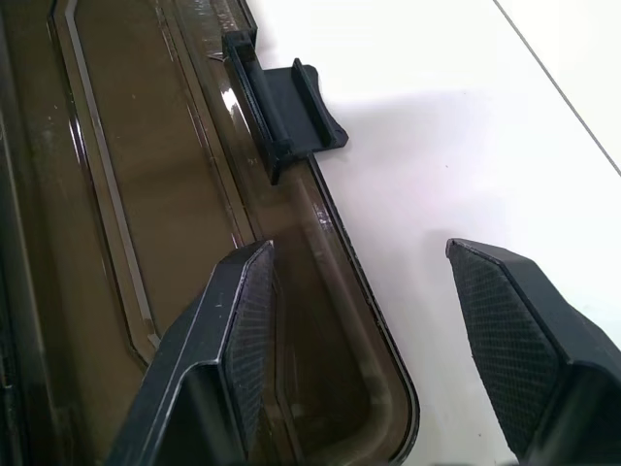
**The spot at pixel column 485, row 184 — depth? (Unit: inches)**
5.0 in

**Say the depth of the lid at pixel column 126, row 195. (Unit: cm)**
10.7 cm

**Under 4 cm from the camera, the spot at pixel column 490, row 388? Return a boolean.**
false

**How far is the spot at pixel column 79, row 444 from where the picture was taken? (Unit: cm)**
8.6 cm

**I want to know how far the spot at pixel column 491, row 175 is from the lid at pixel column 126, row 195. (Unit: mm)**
114 mm

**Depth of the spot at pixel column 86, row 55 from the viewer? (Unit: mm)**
121 mm

